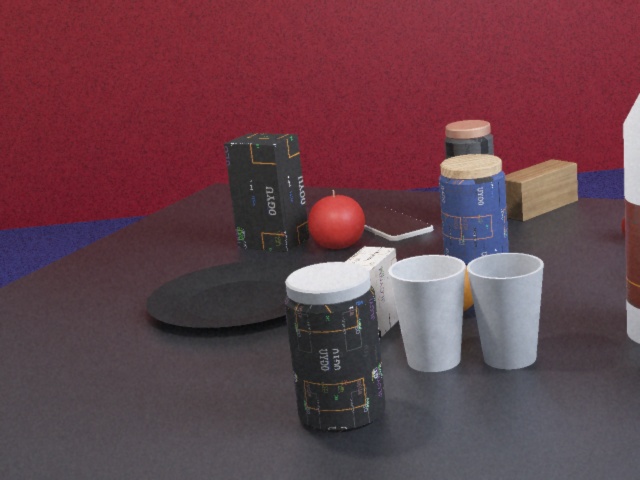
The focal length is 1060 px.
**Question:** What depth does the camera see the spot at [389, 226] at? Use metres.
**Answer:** Approx. 1.59 m.

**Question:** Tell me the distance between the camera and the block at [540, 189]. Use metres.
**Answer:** Approx. 1.58 m.

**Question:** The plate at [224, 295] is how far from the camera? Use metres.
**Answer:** Approx. 1.40 m.

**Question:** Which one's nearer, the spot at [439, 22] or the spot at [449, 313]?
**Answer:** The spot at [449, 313].

